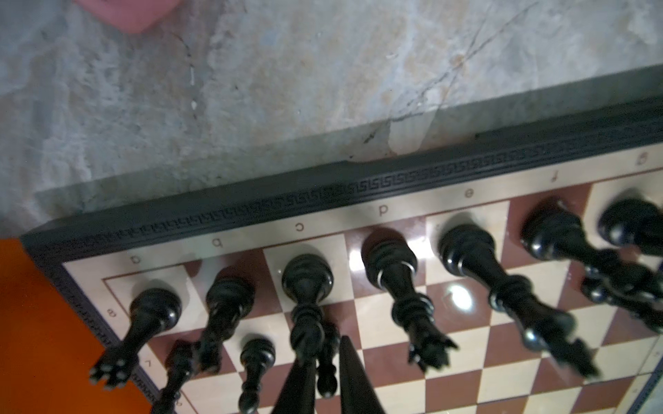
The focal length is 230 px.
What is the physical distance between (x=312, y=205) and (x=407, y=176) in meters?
0.034

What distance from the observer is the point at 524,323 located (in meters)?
0.060

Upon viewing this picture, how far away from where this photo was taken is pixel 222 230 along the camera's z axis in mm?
83

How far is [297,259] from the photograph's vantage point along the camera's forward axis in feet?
0.286

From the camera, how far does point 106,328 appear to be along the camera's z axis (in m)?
0.098

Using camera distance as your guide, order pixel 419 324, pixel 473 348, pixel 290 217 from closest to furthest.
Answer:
1. pixel 419 324
2. pixel 290 217
3. pixel 473 348

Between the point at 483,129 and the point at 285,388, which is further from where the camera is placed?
the point at 483,129

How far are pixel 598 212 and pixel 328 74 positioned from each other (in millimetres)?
113

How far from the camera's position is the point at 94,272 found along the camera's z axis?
0.286 feet

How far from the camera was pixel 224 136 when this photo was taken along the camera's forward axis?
0.086 m

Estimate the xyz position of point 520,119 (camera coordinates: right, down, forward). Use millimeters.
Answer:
(74, -34, 90)

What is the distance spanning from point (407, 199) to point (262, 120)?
58 millimetres

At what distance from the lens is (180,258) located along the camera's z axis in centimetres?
8.7

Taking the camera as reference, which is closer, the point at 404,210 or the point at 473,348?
the point at 404,210

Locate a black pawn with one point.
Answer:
(328, 362)

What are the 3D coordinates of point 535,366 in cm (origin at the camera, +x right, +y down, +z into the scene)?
(11.3, 7.8, 12.6)

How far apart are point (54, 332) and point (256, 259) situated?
83 millimetres

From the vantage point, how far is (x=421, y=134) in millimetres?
90
